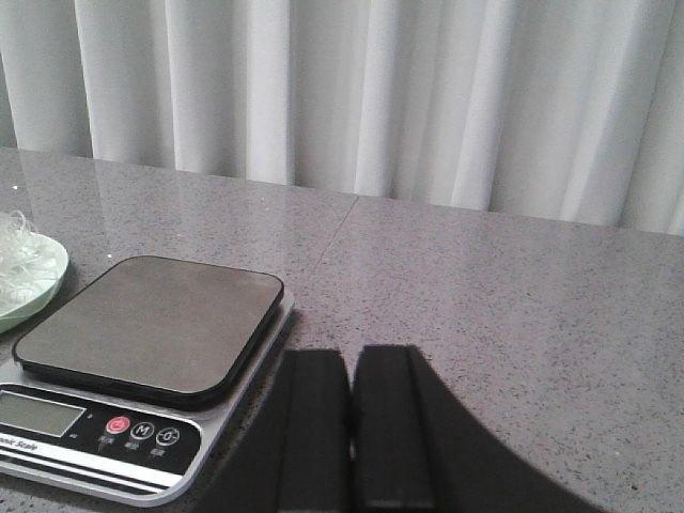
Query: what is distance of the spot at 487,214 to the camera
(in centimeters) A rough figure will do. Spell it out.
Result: Sixty-eight centimetres.
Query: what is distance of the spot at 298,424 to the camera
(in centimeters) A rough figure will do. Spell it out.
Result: Eight centimetres.
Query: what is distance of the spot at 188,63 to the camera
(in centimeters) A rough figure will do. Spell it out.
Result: Seventy centimetres.
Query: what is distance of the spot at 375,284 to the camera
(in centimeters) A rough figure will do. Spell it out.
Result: Forty-nine centimetres.
